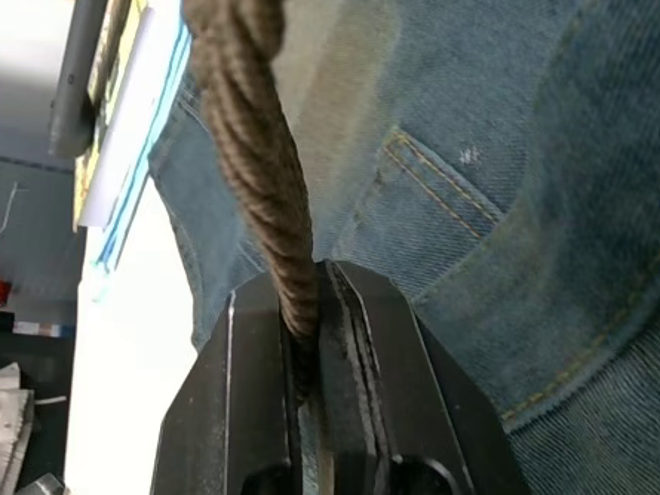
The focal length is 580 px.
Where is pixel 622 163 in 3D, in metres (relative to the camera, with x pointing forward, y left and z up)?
(0.096, -0.046, 0.013)

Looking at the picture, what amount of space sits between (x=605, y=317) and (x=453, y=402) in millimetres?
52

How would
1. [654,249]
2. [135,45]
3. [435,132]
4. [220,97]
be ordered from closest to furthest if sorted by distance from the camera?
1. [220,97]
2. [654,249]
3. [435,132]
4. [135,45]

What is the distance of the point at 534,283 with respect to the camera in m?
0.116

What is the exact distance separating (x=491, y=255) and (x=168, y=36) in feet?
1.250

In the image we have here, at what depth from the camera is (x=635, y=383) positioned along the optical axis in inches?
3.97

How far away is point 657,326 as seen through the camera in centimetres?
9.8

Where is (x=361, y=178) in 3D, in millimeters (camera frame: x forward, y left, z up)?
(185, -9, 22)

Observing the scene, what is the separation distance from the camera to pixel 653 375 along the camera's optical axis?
99 millimetres

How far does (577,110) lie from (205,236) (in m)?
0.234

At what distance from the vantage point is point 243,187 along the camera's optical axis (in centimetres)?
6.4

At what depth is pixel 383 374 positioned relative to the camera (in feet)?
0.216

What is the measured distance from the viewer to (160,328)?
1.257ft

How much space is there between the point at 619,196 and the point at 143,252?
420mm

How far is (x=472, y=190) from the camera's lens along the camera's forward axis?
141 mm

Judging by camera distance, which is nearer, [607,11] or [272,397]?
[272,397]

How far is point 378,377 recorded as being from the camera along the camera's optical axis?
6.5 centimetres

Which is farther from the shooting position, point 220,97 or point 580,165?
point 580,165

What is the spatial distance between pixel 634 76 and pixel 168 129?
0.327 meters

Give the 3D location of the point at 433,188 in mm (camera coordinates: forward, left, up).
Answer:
(152, -26, 15)

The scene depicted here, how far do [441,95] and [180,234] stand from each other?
0.222 metres

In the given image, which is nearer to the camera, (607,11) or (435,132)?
(607,11)

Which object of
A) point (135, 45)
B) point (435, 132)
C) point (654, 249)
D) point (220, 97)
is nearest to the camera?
point (220, 97)
